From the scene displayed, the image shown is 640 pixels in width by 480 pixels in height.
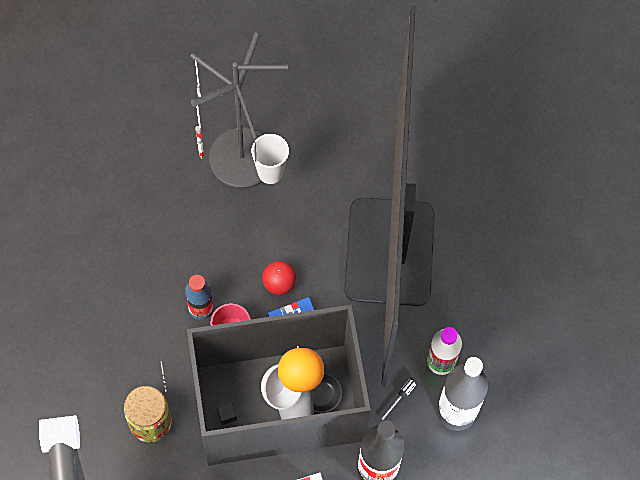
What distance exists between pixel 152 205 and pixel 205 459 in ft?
1.75

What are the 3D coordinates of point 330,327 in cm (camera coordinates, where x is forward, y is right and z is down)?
(288.9, 2.0, 16.3)

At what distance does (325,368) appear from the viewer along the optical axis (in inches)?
117.77

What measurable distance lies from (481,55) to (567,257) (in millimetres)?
478

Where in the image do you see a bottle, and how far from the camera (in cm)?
[462, 395], 276.6 cm

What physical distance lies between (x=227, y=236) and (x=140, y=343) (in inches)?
10.93

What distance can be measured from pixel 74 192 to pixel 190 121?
0.915 ft

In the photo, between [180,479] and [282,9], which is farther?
[282,9]

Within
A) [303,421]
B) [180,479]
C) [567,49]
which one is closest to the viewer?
[303,421]

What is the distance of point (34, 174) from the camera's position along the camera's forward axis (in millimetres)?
3134

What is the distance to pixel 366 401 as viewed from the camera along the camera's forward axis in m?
2.74

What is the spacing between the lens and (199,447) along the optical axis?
2.93m

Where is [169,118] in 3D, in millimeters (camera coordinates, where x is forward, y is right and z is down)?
(3186, -309, -249)

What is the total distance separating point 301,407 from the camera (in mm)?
2865

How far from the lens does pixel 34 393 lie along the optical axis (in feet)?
9.73

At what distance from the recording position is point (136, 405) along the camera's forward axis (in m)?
2.84

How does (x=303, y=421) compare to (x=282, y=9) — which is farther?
(x=282, y=9)

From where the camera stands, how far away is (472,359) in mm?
2691
